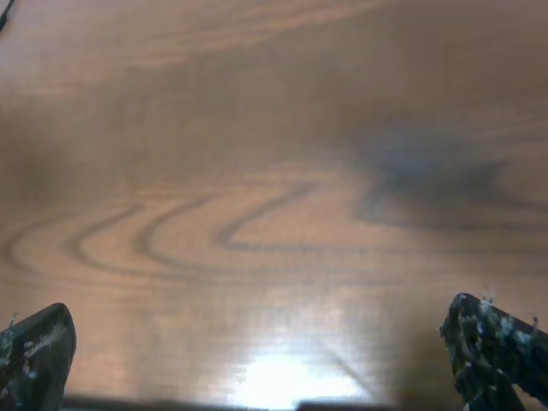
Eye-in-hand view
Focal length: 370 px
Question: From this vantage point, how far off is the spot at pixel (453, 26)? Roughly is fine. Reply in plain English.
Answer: The camera is separated from the spot at pixel (453, 26) by 36 cm.

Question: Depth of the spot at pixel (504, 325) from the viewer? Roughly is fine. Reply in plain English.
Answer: The depth at the spot at pixel (504, 325) is 8 cm.

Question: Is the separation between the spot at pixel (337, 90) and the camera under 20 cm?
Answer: no

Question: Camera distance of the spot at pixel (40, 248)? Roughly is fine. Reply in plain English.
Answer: From where the picture was taken, the spot at pixel (40, 248) is about 44 cm away.

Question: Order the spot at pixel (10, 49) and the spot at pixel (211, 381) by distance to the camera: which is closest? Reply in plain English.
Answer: In the comparison between the spot at pixel (10, 49) and the spot at pixel (211, 381), the closer to the camera is the spot at pixel (211, 381).

